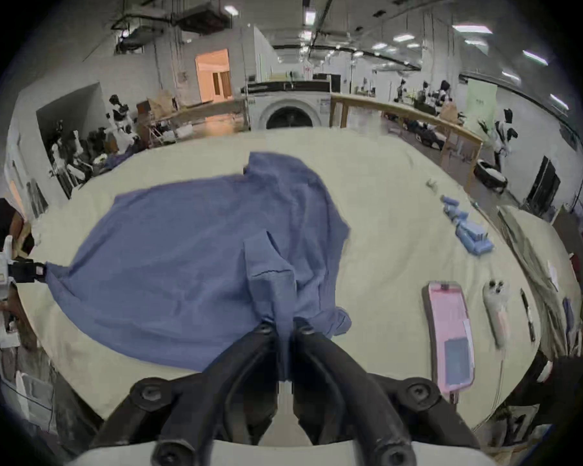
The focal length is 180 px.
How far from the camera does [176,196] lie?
1.243 ft

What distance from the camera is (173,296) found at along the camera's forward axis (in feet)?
0.71

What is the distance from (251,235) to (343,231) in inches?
5.89

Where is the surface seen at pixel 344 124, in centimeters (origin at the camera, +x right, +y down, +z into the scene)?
(40.1, -81.8, 119.5)

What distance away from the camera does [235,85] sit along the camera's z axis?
4339 millimetres

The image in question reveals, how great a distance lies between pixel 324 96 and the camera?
3.378 ft

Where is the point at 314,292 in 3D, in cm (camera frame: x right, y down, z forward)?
(2.6, 6.6, 19.6)

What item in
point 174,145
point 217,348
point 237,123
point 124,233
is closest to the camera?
point 217,348

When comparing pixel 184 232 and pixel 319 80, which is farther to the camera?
pixel 319 80

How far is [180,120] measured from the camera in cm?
120.8

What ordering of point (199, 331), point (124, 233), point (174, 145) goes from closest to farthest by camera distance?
point (199, 331), point (124, 233), point (174, 145)

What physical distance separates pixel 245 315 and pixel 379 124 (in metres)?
5.17

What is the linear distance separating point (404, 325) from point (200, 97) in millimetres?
7084

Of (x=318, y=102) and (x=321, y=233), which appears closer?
(x=321, y=233)

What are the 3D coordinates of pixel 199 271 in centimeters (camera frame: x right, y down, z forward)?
(-13.6, 5.7, 24.6)

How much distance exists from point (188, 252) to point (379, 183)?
1.487ft

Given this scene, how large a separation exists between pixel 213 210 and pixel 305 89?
1.17m

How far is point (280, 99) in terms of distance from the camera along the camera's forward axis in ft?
3.45

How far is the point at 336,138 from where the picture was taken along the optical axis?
27.31 inches

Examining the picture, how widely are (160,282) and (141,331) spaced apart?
0.276 ft

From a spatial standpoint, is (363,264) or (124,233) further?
(124,233)

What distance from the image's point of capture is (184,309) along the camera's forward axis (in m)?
0.20

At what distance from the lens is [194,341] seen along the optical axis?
0.17m
